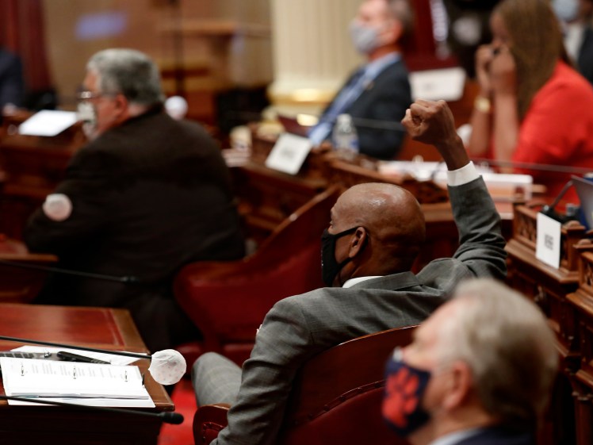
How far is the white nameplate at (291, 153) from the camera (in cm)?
919.5
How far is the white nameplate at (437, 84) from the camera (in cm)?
1365.6
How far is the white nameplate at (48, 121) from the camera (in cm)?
1074.2
